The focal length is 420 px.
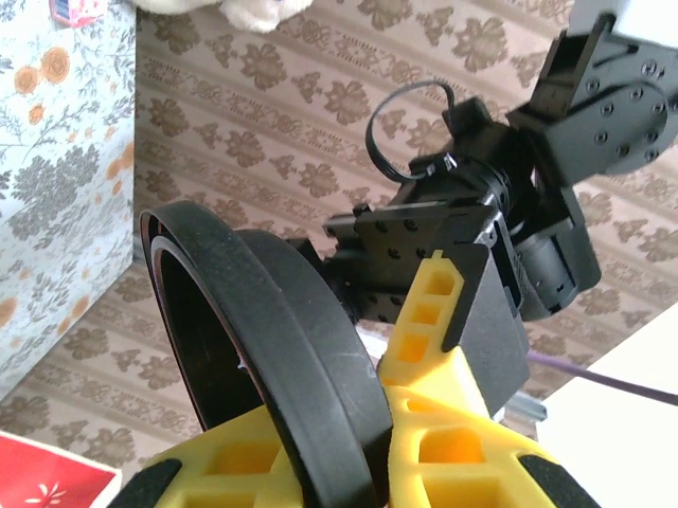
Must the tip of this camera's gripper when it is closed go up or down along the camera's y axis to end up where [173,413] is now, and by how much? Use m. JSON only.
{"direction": "down", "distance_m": 0.231}

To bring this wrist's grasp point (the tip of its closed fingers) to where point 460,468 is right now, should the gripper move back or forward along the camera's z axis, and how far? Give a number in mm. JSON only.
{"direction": "back", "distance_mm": 33}

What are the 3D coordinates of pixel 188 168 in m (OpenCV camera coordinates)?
(-0.278, -0.153, 0.744)

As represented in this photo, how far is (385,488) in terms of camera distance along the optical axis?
6.8 cm

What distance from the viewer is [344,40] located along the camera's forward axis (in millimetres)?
564

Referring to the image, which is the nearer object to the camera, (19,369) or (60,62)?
(60,62)

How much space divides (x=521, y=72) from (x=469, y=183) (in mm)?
433

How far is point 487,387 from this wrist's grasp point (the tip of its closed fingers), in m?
0.06

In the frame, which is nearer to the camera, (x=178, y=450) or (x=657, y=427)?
(x=178, y=450)

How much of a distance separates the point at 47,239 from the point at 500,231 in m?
0.58

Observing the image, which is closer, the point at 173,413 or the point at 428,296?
the point at 428,296

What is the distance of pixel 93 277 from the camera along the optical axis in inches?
27.28

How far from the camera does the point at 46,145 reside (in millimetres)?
466

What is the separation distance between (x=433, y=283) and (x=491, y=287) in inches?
0.75

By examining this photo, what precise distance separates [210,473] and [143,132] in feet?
2.52

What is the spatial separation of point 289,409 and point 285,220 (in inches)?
28.42

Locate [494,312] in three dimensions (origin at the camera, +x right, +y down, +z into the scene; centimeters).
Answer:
(5.1, 2.0, 13.8)

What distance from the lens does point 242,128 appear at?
675 mm

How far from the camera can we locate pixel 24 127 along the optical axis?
1.404 feet

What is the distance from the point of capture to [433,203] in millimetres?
178

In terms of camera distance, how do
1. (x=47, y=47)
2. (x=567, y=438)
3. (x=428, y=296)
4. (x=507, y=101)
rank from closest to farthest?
(x=428, y=296) → (x=47, y=47) → (x=507, y=101) → (x=567, y=438)

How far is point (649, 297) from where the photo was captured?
0.71 m

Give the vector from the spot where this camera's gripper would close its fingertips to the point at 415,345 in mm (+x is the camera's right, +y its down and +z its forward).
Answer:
(22, -6, 39)

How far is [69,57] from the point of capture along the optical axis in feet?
1.47

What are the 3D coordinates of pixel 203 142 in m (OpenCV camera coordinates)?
(-0.236, -0.190, 0.704)

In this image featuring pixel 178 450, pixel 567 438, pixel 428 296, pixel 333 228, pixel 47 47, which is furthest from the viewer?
pixel 567 438

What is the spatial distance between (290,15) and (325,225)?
410 mm
